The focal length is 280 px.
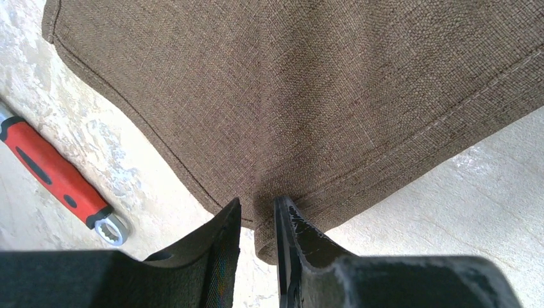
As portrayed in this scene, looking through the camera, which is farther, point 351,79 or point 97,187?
point 97,187

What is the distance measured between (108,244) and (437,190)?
0.291m

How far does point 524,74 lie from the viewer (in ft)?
0.331

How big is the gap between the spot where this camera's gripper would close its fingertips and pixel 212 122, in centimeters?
5.5

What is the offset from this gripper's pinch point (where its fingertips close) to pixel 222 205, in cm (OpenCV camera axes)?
(-2.6, 0.6, 2.9)

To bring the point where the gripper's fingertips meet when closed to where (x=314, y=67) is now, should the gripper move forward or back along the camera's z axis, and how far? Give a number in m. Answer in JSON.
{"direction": "back", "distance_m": 0.023}

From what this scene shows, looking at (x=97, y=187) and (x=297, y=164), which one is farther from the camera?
(x=97, y=187)

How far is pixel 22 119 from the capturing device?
0.225 metres

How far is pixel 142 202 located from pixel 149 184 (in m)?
0.023

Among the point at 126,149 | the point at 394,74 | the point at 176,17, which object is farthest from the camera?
the point at 126,149

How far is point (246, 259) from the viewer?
212 mm

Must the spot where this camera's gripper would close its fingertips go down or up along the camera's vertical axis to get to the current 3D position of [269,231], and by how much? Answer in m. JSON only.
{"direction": "down", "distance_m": 0.020}

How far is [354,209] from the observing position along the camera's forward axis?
0.148 metres

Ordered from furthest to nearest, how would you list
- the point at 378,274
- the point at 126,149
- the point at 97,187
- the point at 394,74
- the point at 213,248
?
the point at 97,187 > the point at 126,149 > the point at 394,74 > the point at 213,248 > the point at 378,274

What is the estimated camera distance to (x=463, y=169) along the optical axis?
13.0cm

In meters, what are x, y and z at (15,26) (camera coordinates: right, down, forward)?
(-0.177, -0.088, 0.186)

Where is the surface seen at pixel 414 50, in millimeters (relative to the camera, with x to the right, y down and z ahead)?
(55, -43, 110)

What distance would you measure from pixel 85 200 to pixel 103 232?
3.5cm

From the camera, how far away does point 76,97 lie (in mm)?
196

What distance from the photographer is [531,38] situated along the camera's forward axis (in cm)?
9.7

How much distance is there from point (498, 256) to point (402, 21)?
0.130m

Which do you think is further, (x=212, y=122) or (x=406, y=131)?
(x=212, y=122)

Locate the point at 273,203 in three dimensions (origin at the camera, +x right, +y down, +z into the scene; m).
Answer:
(-0.001, 0.026, 0.153)

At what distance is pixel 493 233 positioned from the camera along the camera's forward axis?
138 millimetres

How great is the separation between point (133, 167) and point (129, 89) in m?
0.063

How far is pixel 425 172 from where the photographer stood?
127 millimetres

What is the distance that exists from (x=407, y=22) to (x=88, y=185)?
25.8cm
